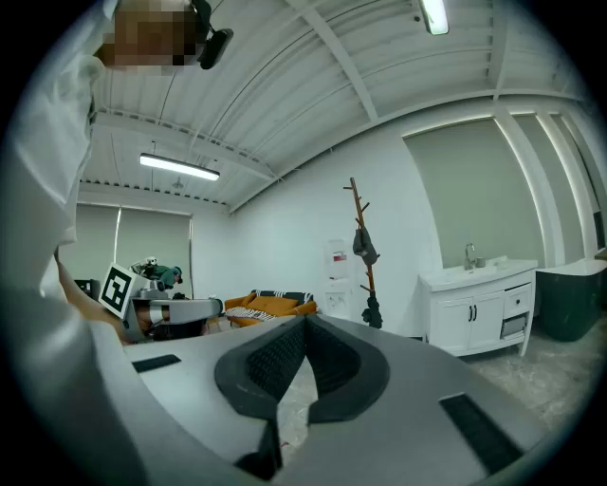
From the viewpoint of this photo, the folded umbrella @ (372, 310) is 3.0 ft away.
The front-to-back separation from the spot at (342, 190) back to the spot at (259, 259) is 3.4 ft.
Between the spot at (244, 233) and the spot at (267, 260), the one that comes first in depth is the spot at (267, 260).
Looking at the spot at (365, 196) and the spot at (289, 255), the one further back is the spot at (289, 255).
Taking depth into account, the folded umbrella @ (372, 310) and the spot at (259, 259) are 8.2 ft apart.
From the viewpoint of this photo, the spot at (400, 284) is 4.5 ft away.
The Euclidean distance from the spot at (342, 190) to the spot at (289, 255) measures 4.4 ft.
